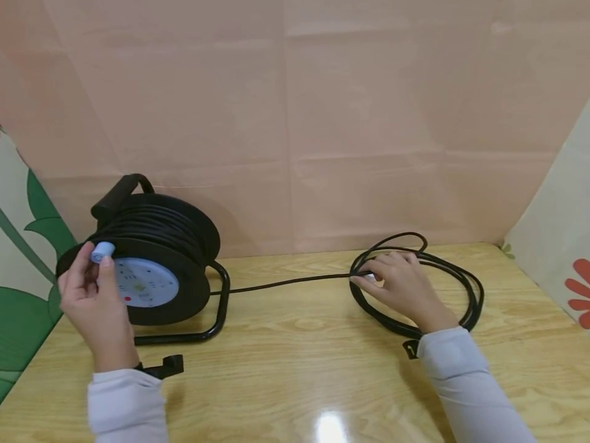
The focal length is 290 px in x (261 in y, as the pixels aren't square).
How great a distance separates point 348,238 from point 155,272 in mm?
472

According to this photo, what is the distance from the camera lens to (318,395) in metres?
0.457

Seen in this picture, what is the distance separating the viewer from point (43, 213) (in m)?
0.563

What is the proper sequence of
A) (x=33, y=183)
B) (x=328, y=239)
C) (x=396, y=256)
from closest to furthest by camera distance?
(x=396, y=256)
(x=33, y=183)
(x=328, y=239)

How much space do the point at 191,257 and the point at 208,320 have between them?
180 mm

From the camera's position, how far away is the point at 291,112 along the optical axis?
505 millimetres

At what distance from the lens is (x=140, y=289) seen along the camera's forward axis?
18.23 inches

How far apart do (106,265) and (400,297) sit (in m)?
0.411

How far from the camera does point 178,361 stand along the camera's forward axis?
1.310 ft

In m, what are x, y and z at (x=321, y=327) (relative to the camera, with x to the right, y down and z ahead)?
(0.050, 0.223, 0.559)

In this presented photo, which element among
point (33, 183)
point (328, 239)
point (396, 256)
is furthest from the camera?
point (328, 239)

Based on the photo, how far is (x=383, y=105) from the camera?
510 millimetres

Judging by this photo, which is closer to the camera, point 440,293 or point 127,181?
point 127,181

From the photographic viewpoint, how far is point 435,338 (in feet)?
1.305

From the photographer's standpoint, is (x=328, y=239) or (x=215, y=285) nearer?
(x=215, y=285)

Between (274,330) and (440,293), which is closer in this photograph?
(274,330)

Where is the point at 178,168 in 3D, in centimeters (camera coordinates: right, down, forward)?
(-22.8, -11.4, 56.0)

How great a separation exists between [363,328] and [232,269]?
1.049 ft

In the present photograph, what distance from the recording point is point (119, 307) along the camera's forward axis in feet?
1.159

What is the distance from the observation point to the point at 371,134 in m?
0.548

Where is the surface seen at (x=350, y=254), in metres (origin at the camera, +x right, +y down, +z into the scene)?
(0.135, 0.088, 0.720)

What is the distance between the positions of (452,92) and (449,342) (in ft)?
1.407

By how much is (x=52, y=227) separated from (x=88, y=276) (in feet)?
1.040
